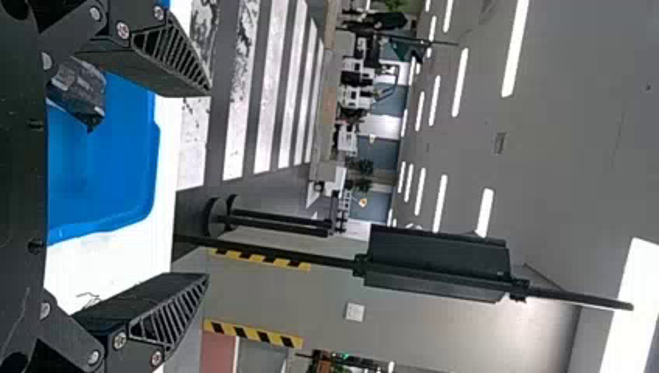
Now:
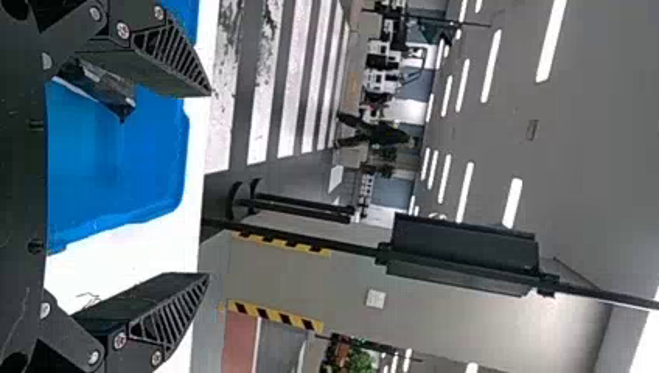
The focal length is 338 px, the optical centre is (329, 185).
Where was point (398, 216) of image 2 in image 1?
[375, 228]
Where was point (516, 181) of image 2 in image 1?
[488, 191]
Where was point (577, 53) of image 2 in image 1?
[537, 70]
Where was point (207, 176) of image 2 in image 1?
[181, 191]
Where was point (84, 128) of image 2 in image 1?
[51, 137]
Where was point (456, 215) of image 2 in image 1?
[432, 226]
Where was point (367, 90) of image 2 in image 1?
[342, 106]
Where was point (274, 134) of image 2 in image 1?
[250, 150]
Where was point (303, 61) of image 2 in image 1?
[279, 77]
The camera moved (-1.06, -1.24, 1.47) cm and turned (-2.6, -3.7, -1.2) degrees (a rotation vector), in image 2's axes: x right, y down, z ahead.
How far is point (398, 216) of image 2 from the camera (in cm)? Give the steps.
In image 1: (375, 228)
Lens distortion: small
Corrected for the turn = (375, 228) rotated by (2.6, 3.7, 1.2) degrees = (396, 214)
Disparity in x = 396 − 398 = -2 px, too small to triangulate
Estimated depth ≈ 175.4 cm
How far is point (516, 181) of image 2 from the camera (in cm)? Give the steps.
In image 1: (488, 191)
Lens distortion: small
Corrected for the turn = (488, 191) rotated by (2.6, 3.7, 1.2) degrees = (516, 179)
Disparity in y = 179 − 181 = -2 px, too small to triangulate
Estimated depth ≈ 411.0 cm
